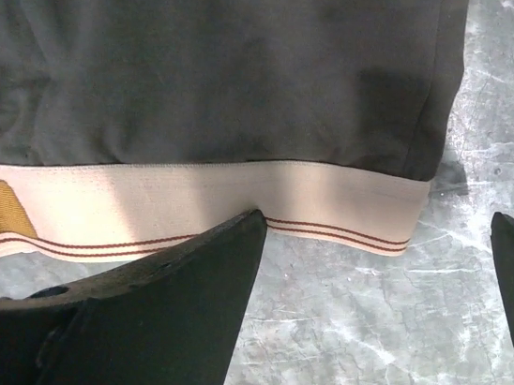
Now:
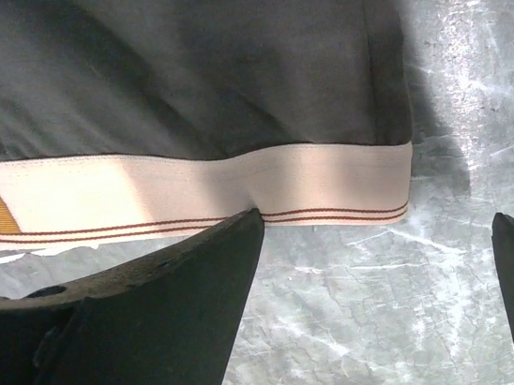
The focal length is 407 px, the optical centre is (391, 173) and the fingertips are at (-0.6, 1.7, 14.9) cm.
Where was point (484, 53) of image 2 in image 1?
out of view
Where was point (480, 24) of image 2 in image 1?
out of view
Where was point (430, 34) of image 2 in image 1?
[507, 46]
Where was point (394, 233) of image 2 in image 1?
[452, 237]
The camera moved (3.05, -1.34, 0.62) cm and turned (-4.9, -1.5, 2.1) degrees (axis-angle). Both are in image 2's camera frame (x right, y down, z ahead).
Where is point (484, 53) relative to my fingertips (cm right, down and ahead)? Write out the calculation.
Match in image 1: out of view, so can't triangulate
Estimated depth ≈ 14.0 cm
Right of the camera = (x − centre x) × depth ÷ focal length = (484 − 391) × 14.0 ÷ 407 = 3.2 cm
Down from the camera = (y − centre y) × depth ÷ focal length = (53 − 173) × 14.0 ÷ 407 = -4.1 cm
Offset = (right, down, depth) − fingertips = (3.2, -4.1, 14.0) − (-0.6, 1.7, 14.9) = (3.8, -5.8, -0.9) cm
Between the fingers? no
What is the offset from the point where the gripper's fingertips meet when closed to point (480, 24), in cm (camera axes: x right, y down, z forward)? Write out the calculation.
Match in image 1: out of view, so can't triangulate
Estimated depth ≈ 13.5 cm
Right of the camera = (x − centre x) × depth ÷ focal length = (480 − 391) × 13.5 ÷ 407 = 3.0 cm
Down from the camera = (y − centre y) × depth ÷ focal length = (24 − 173) × 13.5 ÷ 407 = -4.9 cm
Offset = (right, down, depth) − fingertips = (3.0, -4.9, 13.5) − (-0.6, 1.7, 14.9) = (3.6, -6.6, -1.4) cm
Between the fingers? no
